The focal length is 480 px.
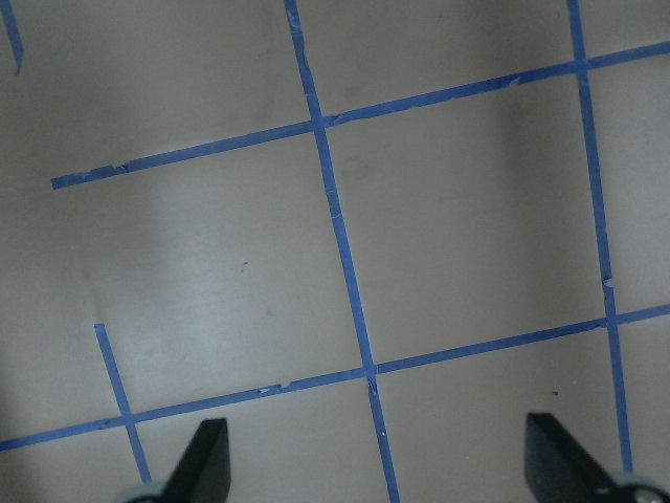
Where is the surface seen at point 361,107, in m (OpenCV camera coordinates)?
(0.018, -0.126, 0.432)

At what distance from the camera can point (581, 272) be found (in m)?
0.46

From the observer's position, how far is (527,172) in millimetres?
443

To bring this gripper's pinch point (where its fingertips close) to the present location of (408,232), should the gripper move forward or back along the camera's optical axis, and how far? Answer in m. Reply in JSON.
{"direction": "forward", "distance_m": 0.293}

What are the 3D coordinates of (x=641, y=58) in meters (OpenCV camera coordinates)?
(0.265, -0.168, 0.425)

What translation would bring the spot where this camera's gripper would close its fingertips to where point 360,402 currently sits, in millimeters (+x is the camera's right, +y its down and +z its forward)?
(9, 94, 323)

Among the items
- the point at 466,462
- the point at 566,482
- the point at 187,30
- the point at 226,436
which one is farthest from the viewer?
the point at 466,462

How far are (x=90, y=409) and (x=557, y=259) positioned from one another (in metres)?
0.48

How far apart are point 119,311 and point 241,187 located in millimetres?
170

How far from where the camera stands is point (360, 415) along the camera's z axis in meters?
0.48

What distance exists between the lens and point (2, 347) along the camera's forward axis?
472mm

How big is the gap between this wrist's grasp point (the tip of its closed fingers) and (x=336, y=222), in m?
0.30

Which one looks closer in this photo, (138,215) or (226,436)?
(226,436)

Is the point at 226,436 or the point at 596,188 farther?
the point at 596,188

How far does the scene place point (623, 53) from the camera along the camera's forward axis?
425 mm

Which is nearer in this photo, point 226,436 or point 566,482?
point 566,482

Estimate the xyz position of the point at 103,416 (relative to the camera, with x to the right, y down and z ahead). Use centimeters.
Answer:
(-23.9, 16.9, 48.5)

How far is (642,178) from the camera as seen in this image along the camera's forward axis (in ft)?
1.46

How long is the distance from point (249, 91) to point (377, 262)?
0.19 meters

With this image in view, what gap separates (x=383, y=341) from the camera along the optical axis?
47.1cm

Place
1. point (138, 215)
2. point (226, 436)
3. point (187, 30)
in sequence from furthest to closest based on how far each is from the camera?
point (138, 215), point (187, 30), point (226, 436)

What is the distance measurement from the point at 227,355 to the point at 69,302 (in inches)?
6.27

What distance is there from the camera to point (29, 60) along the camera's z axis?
42.6cm

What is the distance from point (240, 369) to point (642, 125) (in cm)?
43.9

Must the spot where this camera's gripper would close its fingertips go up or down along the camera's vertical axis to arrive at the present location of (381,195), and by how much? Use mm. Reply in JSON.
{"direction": "up", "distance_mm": 109}

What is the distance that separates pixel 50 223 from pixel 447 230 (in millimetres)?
370

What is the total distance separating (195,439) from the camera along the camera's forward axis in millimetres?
131
